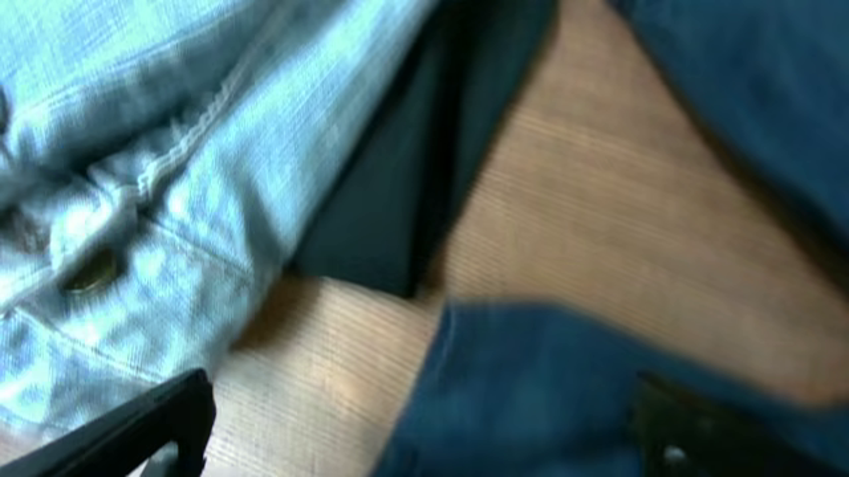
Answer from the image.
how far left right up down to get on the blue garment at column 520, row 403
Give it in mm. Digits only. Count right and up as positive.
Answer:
(+35, -49)
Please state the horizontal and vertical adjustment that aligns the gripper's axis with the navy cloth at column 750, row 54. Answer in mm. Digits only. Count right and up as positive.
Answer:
(+125, +64)
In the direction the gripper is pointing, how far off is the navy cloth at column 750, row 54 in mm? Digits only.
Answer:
107
